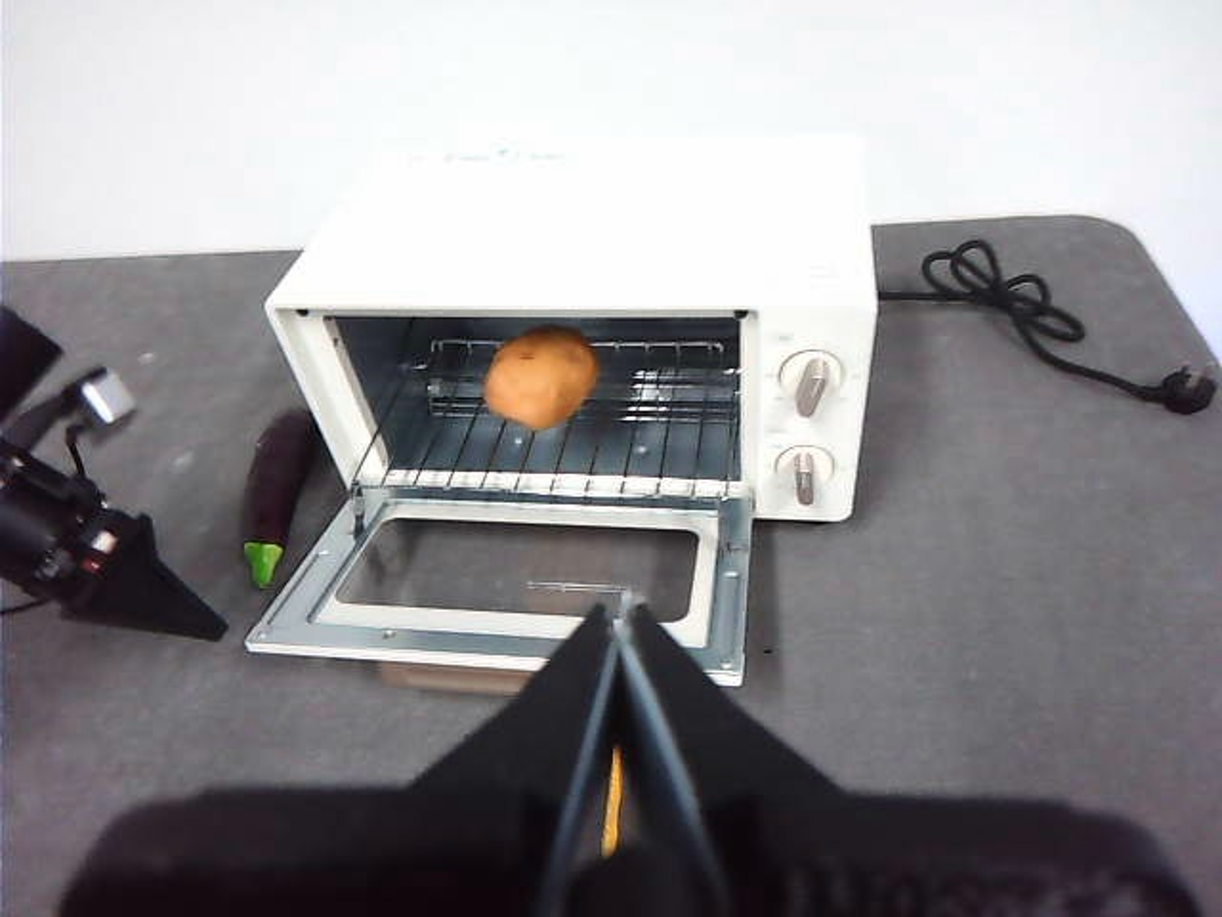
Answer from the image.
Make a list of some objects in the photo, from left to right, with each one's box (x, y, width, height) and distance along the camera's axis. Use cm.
white toaster oven: [246, 138, 630, 546]; 48.3 cm
orange bread roll: [483, 327, 115, 103]; 55.1 cm

